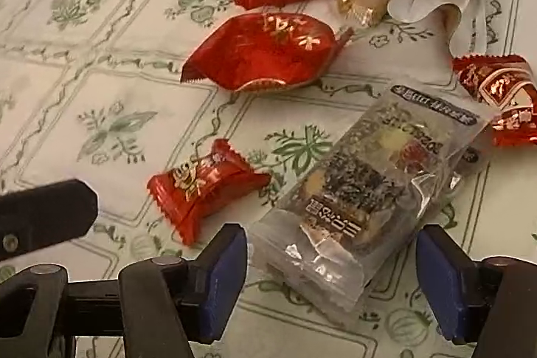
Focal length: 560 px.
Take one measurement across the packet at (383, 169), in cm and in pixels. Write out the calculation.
Real size ≈ 7.8 cm
Endpoints: (287, 282), (446, 97)
Size in the image = √((446 − 287)² + (282 − 97)²) = 244 px
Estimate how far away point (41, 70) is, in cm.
28.2
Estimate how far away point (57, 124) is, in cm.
24.8
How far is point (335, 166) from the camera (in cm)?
17.1
